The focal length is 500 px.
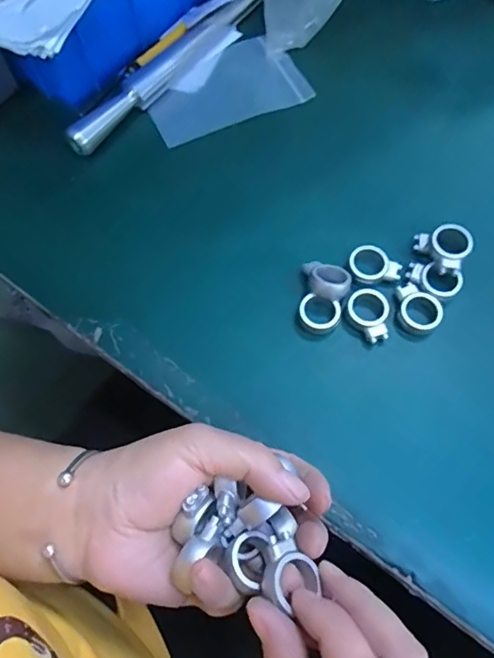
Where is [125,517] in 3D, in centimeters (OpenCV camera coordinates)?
(-5.3, 8.1, 21.5)

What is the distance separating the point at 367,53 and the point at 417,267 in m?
0.200

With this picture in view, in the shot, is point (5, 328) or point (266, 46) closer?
point (266, 46)

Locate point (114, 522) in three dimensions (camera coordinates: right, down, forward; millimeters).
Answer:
(-58, 84, 215)

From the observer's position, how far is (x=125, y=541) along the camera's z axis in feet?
0.712

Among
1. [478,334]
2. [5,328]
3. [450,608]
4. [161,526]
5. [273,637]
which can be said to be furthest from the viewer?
[5,328]

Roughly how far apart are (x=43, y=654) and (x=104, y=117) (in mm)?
330

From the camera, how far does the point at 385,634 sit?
0.625ft

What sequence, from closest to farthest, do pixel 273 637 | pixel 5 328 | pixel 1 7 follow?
pixel 273 637 < pixel 1 7 < pixel 5 328

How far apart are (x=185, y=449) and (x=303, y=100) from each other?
0.971 feet

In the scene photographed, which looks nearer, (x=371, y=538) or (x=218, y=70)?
(x=371, y=538)

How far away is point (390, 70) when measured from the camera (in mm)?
399

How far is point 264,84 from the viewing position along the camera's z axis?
394 mm

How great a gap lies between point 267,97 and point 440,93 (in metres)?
0.139

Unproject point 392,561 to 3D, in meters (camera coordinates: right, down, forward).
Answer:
(0.078, 0.125, 0.266)

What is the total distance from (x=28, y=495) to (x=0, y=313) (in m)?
1.096

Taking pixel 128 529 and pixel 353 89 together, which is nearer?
pixel 128 529

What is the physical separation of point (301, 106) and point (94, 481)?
1.020 feet

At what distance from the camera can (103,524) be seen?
21.7 cm

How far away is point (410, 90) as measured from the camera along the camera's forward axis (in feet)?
1.297

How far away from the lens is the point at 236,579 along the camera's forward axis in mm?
221

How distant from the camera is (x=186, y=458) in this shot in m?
0.217

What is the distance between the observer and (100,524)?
0.714ft
